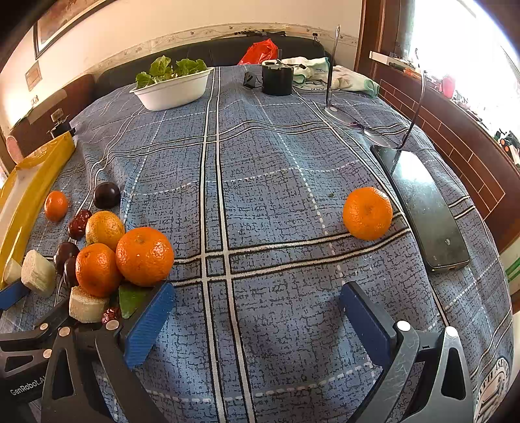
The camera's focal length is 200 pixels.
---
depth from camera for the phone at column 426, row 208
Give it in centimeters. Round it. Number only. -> 14
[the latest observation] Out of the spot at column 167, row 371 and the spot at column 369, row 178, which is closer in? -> spot at column 167, row 371
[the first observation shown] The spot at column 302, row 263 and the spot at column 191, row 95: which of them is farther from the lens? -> spot at column 191, row 95
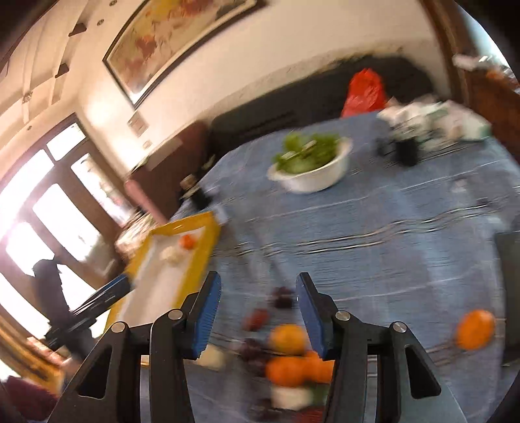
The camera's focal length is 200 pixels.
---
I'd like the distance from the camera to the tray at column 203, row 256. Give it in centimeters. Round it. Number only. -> 34
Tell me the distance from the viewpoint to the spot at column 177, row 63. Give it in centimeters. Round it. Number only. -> 132
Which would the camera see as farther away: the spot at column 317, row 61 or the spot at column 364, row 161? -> spot at column 317, row 61
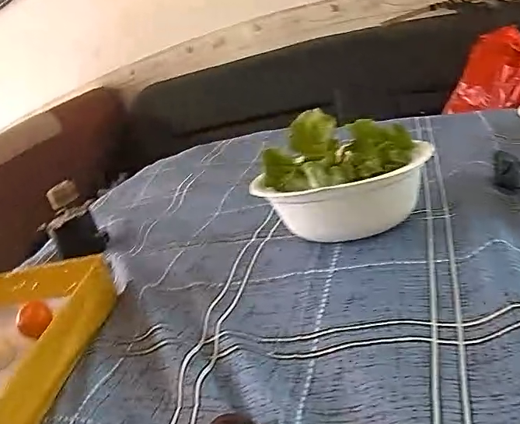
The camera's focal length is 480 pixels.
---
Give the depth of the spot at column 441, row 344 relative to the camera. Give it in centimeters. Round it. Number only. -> 24
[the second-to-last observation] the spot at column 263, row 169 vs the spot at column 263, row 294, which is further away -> spot at column 263, row 169
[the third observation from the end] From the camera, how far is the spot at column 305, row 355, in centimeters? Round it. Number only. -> 9
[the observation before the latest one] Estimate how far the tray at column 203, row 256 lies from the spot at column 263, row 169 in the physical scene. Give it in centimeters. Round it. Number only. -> 29
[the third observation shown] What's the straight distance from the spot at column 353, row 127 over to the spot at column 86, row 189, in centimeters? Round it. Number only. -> 149
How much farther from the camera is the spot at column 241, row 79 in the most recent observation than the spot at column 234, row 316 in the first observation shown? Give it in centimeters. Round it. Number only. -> 155
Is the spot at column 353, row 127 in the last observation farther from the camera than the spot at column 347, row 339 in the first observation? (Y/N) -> Y
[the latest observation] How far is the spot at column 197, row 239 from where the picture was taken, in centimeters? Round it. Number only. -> 47
